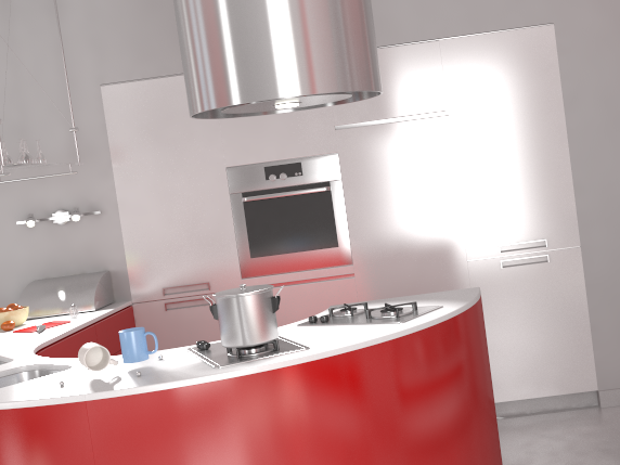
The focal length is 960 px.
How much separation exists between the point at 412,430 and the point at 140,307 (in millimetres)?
2483

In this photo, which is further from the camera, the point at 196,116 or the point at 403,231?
the point at 403,231

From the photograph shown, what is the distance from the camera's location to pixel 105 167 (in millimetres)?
5198

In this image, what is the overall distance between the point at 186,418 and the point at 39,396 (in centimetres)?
44

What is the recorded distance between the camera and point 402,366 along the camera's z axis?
307 cm

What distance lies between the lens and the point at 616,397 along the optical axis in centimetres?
496

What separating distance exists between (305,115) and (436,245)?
971 mm

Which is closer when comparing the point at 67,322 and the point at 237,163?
the point at 67,322

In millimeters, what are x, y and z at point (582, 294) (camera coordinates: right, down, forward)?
(1431, 326, 4959)

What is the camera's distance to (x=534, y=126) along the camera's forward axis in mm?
4927

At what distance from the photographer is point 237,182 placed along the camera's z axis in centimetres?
512

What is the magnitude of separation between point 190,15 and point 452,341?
1384 mm

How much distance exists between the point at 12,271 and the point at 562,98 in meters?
3.06

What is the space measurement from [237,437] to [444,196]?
8.21 feet

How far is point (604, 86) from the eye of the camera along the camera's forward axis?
4875mm

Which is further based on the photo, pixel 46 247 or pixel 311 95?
pixel 46 247

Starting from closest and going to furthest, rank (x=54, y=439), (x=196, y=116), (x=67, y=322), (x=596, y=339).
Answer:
(x=54, y=439)
(x=196, y=116)
(x=67, y=322)
(x=596, y=339)

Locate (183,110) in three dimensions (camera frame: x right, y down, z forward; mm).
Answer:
(-661, -646, 5128)

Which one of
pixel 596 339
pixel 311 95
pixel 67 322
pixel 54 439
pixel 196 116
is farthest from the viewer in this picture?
pixel 596 339

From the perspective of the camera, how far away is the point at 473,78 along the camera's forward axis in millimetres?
4946

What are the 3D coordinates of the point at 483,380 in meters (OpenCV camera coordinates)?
(0.65, 0.55, 3.53)

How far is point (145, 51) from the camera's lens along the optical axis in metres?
5.13

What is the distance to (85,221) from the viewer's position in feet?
17.2
